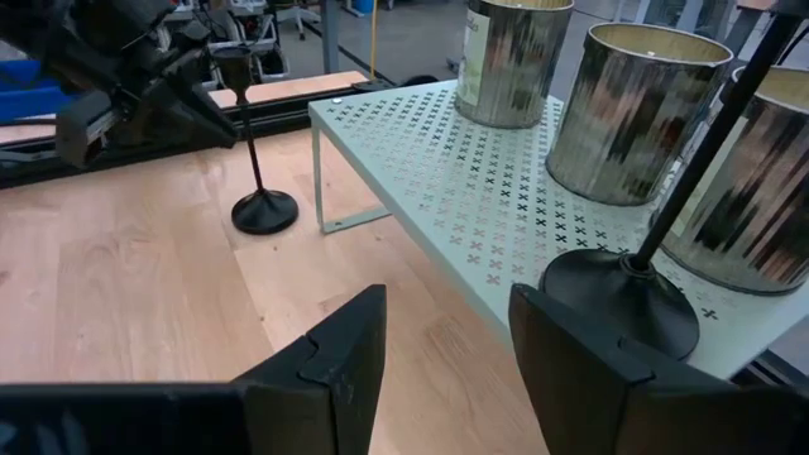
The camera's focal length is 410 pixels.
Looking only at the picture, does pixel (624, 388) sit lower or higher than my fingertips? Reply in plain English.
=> In the picture, pixel (624, 388) appears lower than the fingertips.
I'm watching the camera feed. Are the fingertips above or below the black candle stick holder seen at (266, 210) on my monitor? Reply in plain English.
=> In the image, the fingertips are below the black candle stick holder seen at (266, 210).
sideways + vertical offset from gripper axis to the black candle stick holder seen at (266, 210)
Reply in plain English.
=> The in-plane displacement from the gripper axis to the black candle stick holder seen at (266, 210) amounts to 15.8 centimetres left and 7.3 centimetres down.
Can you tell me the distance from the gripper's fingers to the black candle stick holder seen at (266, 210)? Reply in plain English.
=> The distance from the fingertips to the black candle stick holder seen at (266, 210) is 35.5 centimetres.
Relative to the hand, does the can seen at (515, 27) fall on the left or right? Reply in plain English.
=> To bring the tool in line with the can seen at (515, 27), nudge it right.
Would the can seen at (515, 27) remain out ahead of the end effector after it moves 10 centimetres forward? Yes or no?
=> yes
